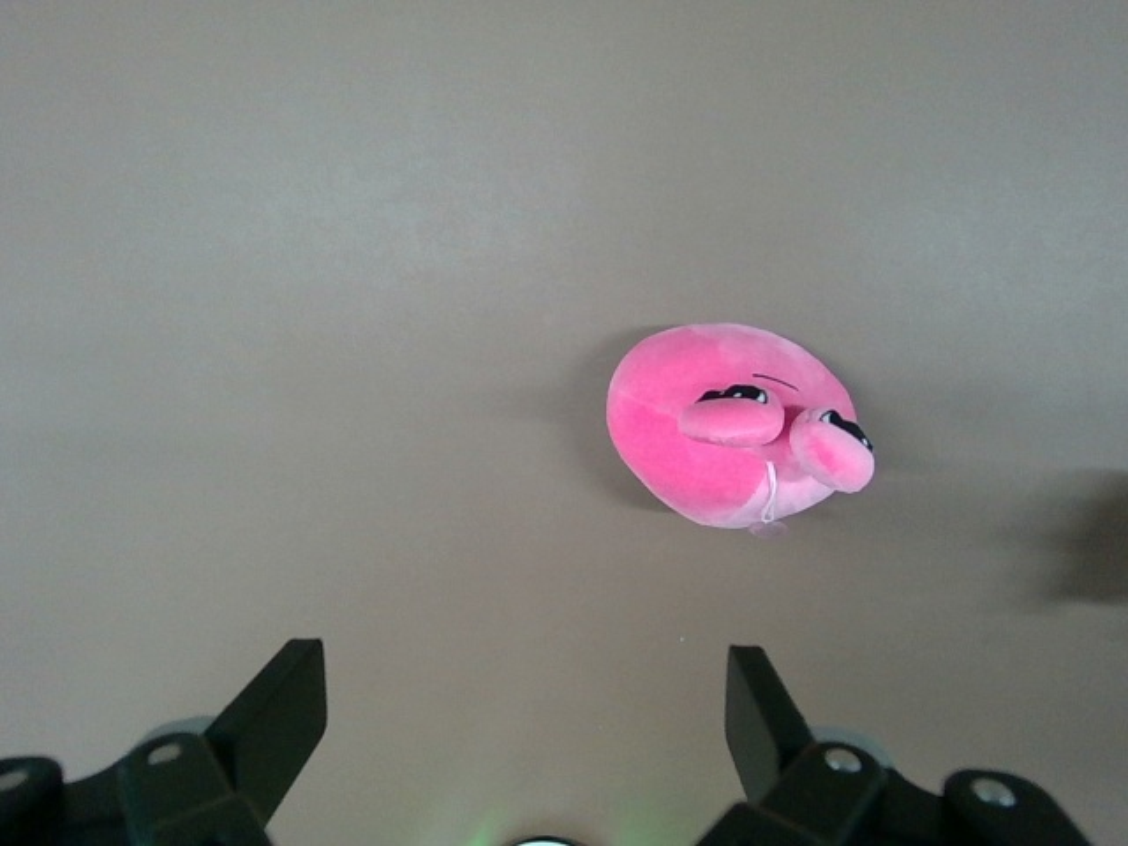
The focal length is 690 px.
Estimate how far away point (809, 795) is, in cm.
9.7
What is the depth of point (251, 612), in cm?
67.7
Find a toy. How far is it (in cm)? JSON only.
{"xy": [734, 423], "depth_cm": 40.1}
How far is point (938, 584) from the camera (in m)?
0.60
